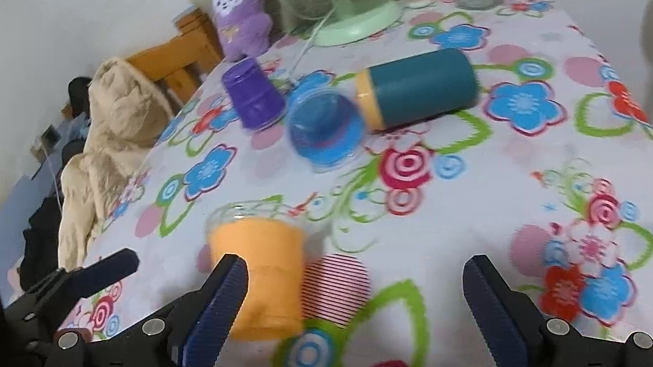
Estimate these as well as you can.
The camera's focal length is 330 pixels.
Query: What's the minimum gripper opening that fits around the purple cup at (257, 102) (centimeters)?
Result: approx. 6 centimeters
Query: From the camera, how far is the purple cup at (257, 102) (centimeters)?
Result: approx. 38 centimeters
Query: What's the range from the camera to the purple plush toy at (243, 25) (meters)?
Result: approx. 0.59 meters
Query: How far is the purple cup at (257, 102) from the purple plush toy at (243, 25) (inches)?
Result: approx. 13 inches
